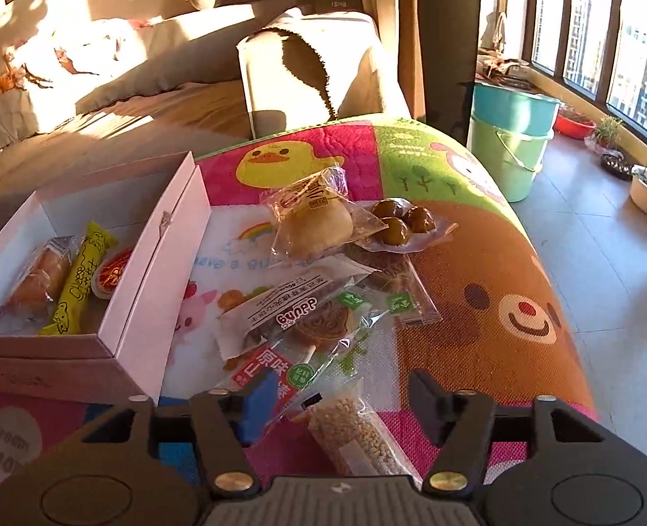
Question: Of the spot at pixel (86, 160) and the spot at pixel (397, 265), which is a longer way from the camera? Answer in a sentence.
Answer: Comparing how far the spot at pixel (86, 160) and the spot at pixel (397, 265) are from the camera, the farther is the spot at pixel (86, 160).

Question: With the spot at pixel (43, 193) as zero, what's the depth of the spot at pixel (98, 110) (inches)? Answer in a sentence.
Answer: The additional distance from the camera to the spot at pixel (98, 110), beyond the spot at pixel (43, 193), is 33.0 inches.

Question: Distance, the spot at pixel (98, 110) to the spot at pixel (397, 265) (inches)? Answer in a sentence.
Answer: The straight-line distance between the spot at pixel (98, 110) and the spot at pixel (397, 265) is 55.8 inches.

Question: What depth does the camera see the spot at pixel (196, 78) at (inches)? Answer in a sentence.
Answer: In this image, the depth of the spot at pixel (196, 78) is roughly 43.8 inches.

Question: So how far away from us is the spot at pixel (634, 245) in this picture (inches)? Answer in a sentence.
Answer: Seen from the camera, the spot at pixel (634, 245) lies at a depth of 42.6 inches.

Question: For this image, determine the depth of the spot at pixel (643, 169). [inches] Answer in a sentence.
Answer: The scene depth at the spot at pixel (643, 169) is 51.0 inches.

